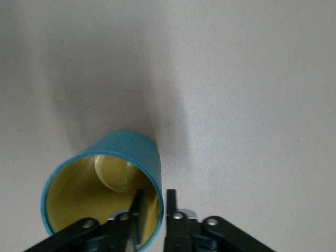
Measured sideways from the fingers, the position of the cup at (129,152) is 0.020 meters to the left.
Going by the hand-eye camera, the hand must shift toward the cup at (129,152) up.
